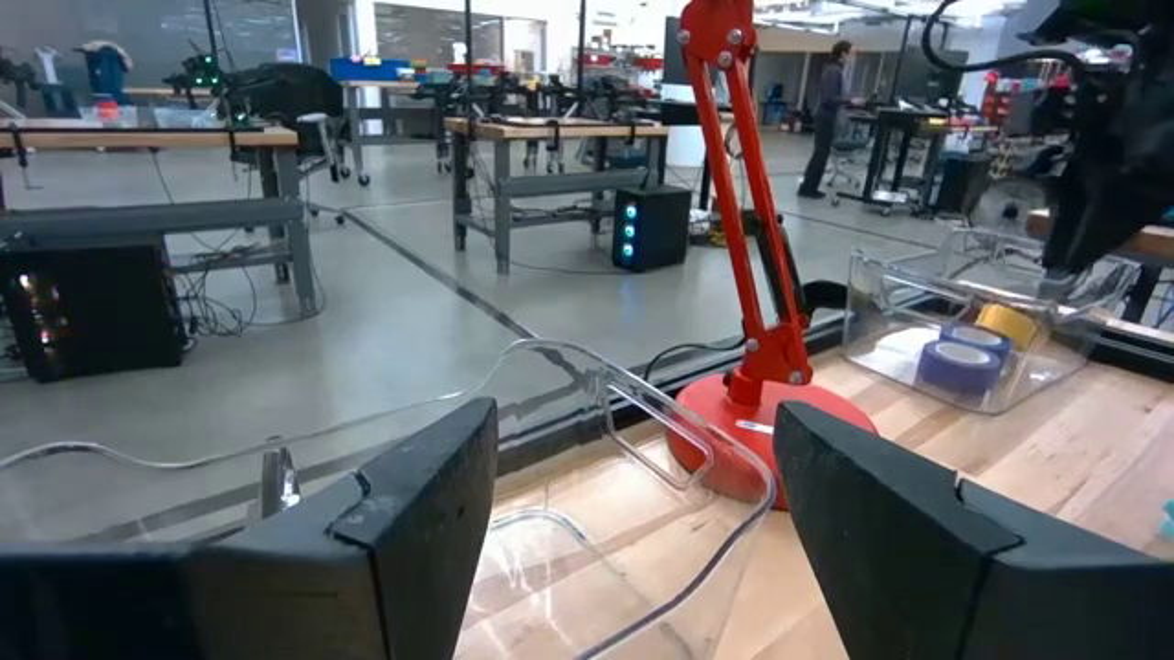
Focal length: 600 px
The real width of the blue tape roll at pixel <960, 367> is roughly 4.2 cm.
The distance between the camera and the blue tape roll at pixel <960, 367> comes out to 51.9 cm.
